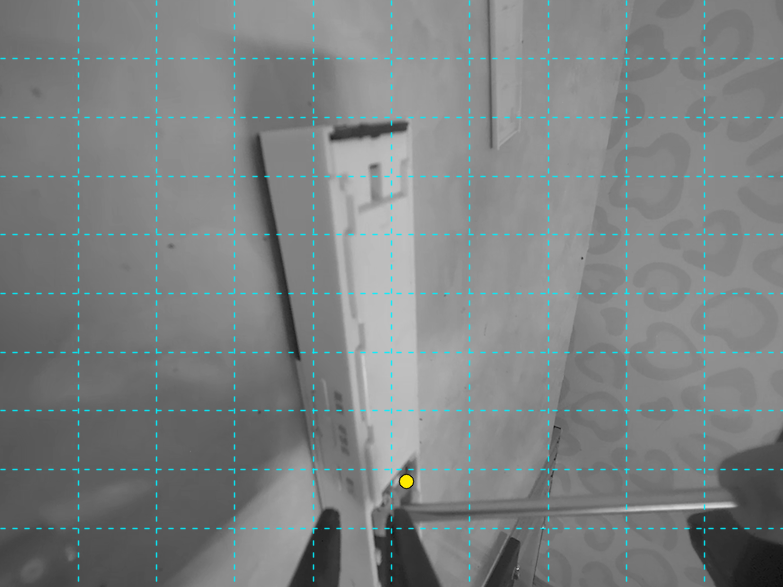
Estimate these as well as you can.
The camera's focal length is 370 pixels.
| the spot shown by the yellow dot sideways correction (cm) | 1.5 right |
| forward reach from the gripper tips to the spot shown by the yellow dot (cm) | 2.4 |
